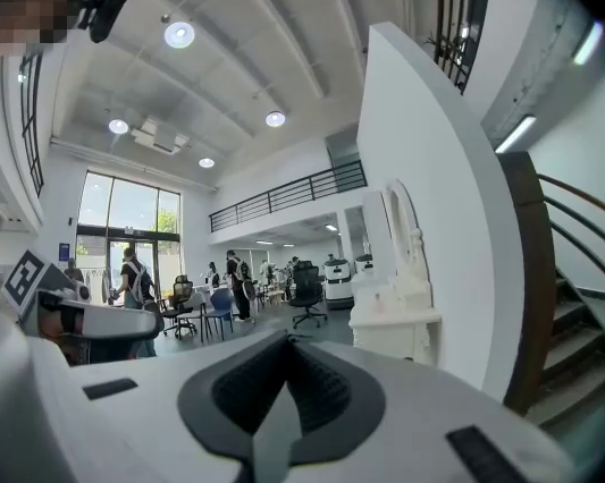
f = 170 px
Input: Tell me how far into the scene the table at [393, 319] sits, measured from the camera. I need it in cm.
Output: 77.2 cm.
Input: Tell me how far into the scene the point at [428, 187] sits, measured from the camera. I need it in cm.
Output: 66.3 cm.
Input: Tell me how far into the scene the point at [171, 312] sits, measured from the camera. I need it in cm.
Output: 252.5 cm.
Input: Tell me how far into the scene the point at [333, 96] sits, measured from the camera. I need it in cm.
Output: 466.2 cm.
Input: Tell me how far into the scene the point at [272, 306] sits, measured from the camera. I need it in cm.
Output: 447.3 cm.
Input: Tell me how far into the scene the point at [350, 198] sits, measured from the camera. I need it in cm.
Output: 447.4 cm.
